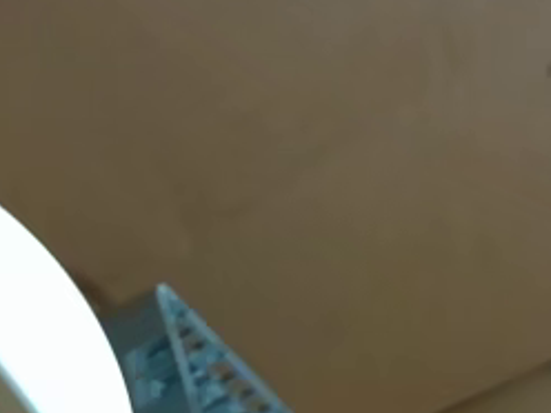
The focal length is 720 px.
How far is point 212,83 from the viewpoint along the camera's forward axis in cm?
67.3

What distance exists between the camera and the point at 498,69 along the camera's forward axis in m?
0.777

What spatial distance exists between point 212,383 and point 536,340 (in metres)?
0.572

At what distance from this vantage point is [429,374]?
3.682 feet

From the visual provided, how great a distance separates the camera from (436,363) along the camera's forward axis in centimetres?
110.4

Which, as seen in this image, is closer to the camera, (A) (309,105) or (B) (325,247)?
(A) (309,105)

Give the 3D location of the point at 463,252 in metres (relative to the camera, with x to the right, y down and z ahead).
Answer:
(0.226, 0.059, 0.951)

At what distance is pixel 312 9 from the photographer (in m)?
0.662

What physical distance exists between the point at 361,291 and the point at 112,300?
32.2 cm

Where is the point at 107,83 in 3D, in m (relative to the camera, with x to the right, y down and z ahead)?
(-0.149, -0.109, 0.635)

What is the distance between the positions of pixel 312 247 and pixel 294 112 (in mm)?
193

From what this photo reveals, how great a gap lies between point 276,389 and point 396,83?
0.484 meters

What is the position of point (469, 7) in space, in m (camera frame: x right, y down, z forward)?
(0.169, -0.177, 0.717)

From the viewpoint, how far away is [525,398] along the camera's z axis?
1.224 m

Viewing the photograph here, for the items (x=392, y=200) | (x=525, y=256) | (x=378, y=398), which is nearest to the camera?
(x=392, y=200)

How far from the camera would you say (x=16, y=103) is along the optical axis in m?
0.613

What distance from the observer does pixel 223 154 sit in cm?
72.8

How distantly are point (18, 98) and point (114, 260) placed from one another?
0.224m

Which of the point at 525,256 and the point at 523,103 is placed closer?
the point at 523,103

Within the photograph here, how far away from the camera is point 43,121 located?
0.634 m

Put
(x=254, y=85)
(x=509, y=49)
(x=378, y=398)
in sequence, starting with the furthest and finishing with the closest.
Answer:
(x=378, y=398), (x=509, y=49), (x=254, y=85)

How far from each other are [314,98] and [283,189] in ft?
0.359

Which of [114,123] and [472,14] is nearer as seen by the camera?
[114,123]
